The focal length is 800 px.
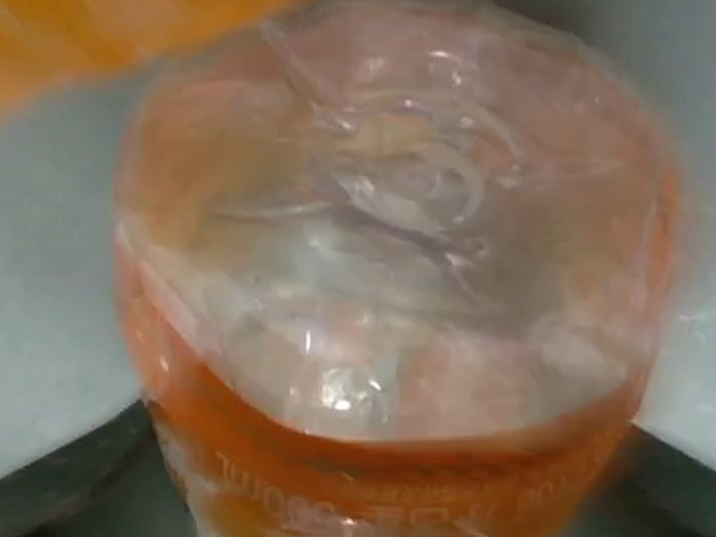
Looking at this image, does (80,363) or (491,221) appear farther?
(80,363)

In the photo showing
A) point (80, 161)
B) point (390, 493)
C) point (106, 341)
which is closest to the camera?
point (390, 493)

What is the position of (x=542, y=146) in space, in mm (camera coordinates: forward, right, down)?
(99, 23, -15)

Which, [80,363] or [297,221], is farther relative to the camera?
[80,363]

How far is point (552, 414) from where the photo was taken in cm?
9.8

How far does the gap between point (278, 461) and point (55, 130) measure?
0.250ft

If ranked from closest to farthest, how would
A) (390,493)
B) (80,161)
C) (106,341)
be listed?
(390,493) → (80,161) → (106,341)

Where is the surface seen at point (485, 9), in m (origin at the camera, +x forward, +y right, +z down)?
(0.102, 0.017, -0.034)

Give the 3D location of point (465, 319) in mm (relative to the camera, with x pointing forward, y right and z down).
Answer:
(96, 13, 6)

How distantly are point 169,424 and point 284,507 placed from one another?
1.8 cm

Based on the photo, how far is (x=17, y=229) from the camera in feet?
0.525

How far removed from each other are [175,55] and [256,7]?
0.57 inches

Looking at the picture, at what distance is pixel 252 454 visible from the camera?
0.307 ft

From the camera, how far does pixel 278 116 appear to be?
3.98 inches

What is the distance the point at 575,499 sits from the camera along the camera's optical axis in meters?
0.098

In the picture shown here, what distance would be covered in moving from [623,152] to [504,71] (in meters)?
0.021

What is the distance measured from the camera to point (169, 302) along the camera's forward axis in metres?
0.097

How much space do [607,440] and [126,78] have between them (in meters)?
0.088

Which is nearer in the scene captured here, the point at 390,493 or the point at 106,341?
the point at 390,493

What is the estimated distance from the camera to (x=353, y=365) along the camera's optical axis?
0.093 m

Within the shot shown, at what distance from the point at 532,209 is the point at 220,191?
0.039 meters

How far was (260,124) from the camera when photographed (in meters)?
0.101

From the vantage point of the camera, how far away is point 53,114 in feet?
0.439
